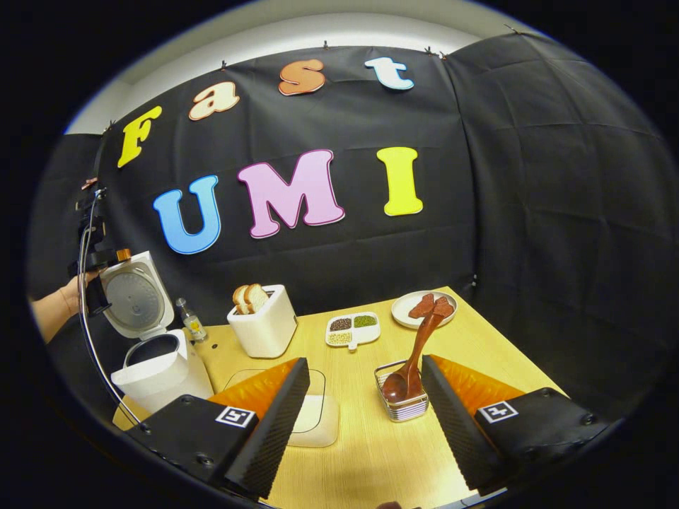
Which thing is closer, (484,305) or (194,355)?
(194,355)

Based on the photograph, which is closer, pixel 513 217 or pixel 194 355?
pixel 194 355

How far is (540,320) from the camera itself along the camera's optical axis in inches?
22.84

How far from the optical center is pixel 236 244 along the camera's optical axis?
0.798 m

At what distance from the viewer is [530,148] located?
1.652 ft

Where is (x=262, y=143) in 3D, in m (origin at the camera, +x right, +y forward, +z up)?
(-0.293, 0.711, 0.465)

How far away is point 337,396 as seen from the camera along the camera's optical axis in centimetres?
37.3

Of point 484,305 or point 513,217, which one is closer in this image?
point 513,217

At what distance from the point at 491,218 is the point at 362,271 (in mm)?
601

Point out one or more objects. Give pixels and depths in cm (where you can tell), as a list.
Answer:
- chopstick holder (403, 404): 25.7 cm
- wooden spoon (409, 367): 30.7 cm
- divided dish (353, 328): 60.8 cm
- plate (404, 309): 64.4 cm
- rice cooker (151, 353)
- toaster (263, 321): 52.2 cm

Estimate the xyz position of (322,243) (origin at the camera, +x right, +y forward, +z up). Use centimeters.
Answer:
(-6.3, 82.3, 4.5)

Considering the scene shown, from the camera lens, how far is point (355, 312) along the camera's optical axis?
712 millimetres

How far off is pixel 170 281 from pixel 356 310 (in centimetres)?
79.5

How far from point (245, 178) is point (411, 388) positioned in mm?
852

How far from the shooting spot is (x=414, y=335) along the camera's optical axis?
52.6 cm

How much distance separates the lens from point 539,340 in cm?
57.5

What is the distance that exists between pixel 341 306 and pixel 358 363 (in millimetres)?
419

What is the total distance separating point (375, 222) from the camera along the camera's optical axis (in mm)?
821
